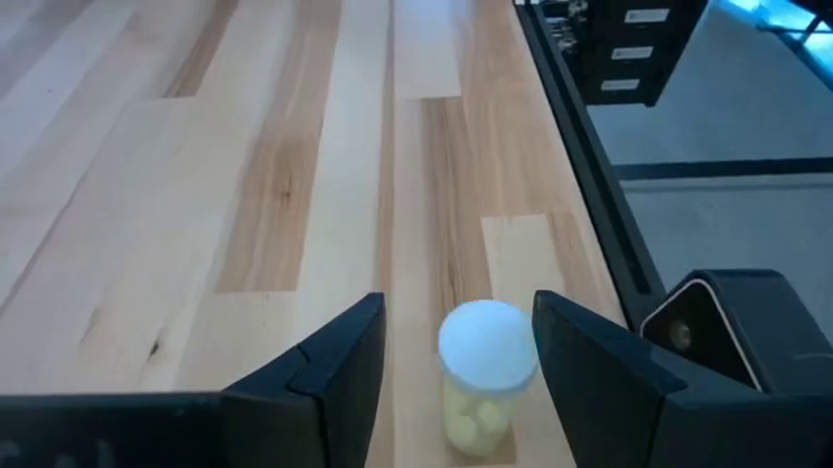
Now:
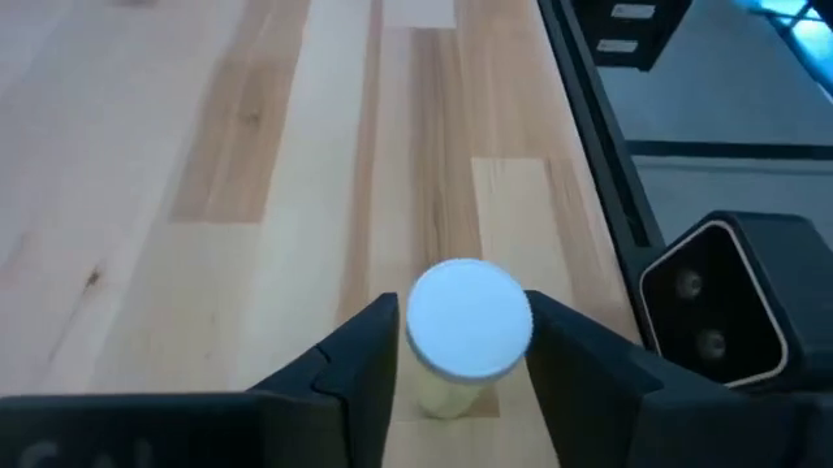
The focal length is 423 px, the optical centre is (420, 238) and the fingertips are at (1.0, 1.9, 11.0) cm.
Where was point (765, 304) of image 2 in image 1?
[742, 354]
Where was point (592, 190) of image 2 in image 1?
[593, 238]
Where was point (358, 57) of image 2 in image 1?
[374, 130]
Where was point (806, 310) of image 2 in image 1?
[777, 359]
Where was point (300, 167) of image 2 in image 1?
[328, 236]
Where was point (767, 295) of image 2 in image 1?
[742, 346]
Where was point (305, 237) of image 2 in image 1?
[335, 301]
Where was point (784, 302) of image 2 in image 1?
[756, 352]
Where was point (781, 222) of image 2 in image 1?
[756, 279]
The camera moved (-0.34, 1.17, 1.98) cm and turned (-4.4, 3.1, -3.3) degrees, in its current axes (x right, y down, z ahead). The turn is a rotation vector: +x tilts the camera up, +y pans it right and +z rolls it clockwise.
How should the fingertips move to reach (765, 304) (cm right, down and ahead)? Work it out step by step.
In image 1: (742, 354)
Lens distortion: small
With the camera's turn undone = (742, 354) rotated by (4.4, -3.1, 3.3) degrees = (696, 333)
Disparity in x = 696 - 765 = -69 px
Pixels from centre = 696 - 420 = 276 px
Depth = (focal length * move right - pixels from centre * move ahead) / disparity = (423 * (-0.34) - 276 * 1.98) / (-69) = (-143.82 - 546.48) / (-69) = -690.3 / (-69) = 10.0 cm
Right of the camera = (x - centre x) * depth / focal length = (765 - 420) * 10.0 / 423 = 8.2 cm
Down from the camera = (y - centre y) * depth / focal length = (304 - 238) * 10.0 / 423 = 1.6 cm
From the fingertips = (right, down, depth) - fingertips = (8.2, 1.6, 10.0) - (1.0, 1.9, 11.0) = (7.2, -0.3, -1.0) cm
Between the fingers? no
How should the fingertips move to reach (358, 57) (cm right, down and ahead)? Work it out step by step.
In image 1: (374, 130)
Lens distortion: small
With the camera's turn undone = (374, 130) rotated by (4.4, -3.1, 3.3) degrees = (357, 90)
Disparity in y = 90 - 57 = 33 px
Pixels from centre = 90 - 238 = -148 px
Depth = (focal length * move down - pixels from centre * move ahead) / disparity = (423 * 1.17 - (-148) * 1.98) / 33 = (494.91 - (-293.04)) / 33 = 787.95 / 33 = 23.9 cm
Right of the camera = (x - centre x) * depth / focal length = (358 - 420) * 23.9 / 423 = -3.5 cm
Down from the camera = (y - centre y) * depth / focal length = (57 - 238) * 23.9 / 423 = -10.2 cm
From the fingertips = (right, down, depth) - fingertips = (-3.5, -10.2, 23.9) - (1.0, 1.9, 11.0) = (-4.5, -12.1, 12.9) cm
Between the fingers? no
